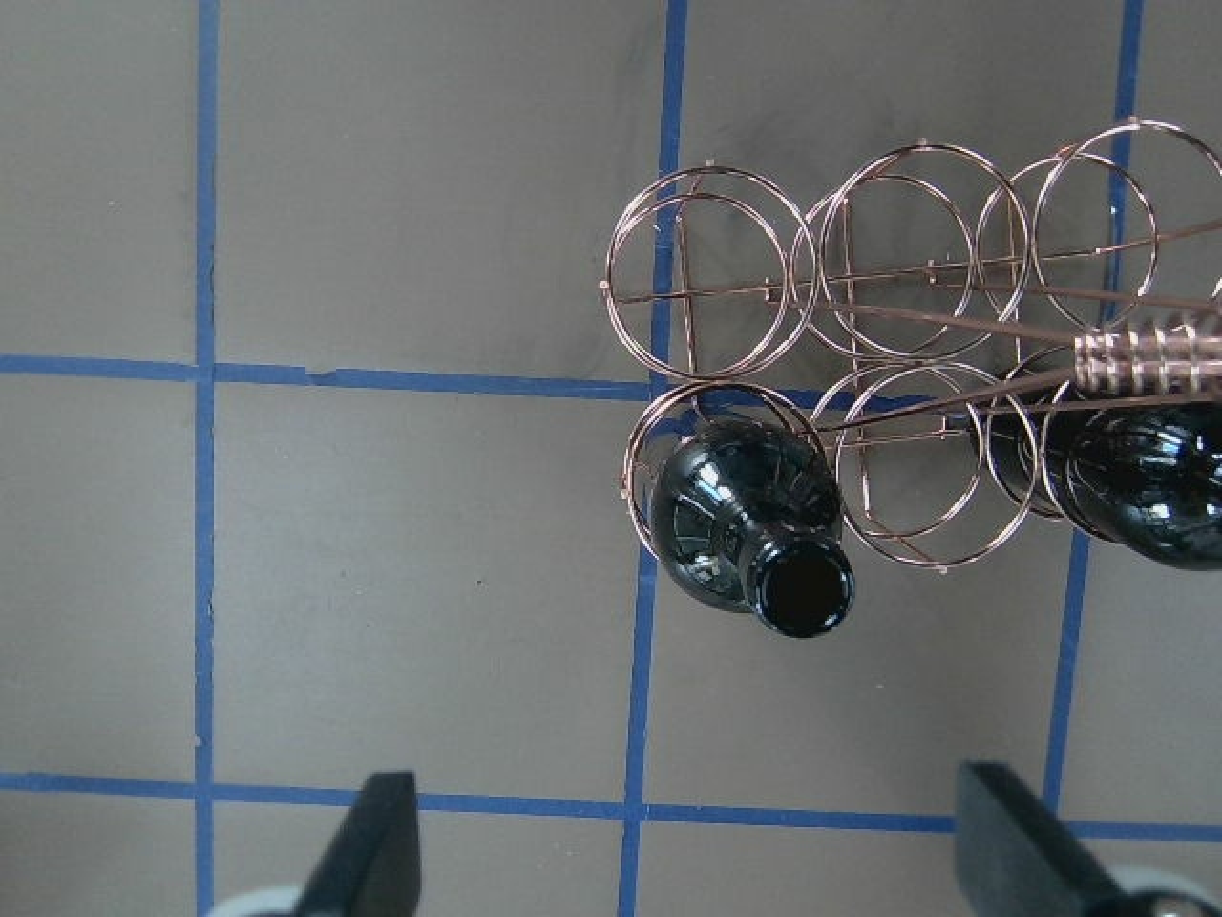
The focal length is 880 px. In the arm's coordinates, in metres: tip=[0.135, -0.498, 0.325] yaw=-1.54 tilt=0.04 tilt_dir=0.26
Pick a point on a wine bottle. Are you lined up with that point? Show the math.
Wine bottle: pixel (745, 501)
Spot straight below the gripper: (644, 529)
Gap right in the image ≈ 0.032 m
Gap up in the image ≈ 0.034 m
Image right, in the arm's axes = (cos(yaw), sin(yaw)) = (cos(-1.54), sin(-1.54)) = (0.031, -1.000)
Image up, in the arm's axes = (-sin(yaw), cos(yaw)) = (1.000, 0.031)
Move = gap right × image right + gap up × image up = 0.032 × (0.031, -1.000) + 0.034 × (1.000, 0.031) = (0.035, -0.031) m
Target = tip + move = (0.135, -0.498) + (0.035, -0.031) = (0.170, -0.529) m
Length of the move = √(0.035² + (-0.031)²) = 0.047 m
Lined up (within 0.02 m)? 0.047 ≥ 0.02, so no
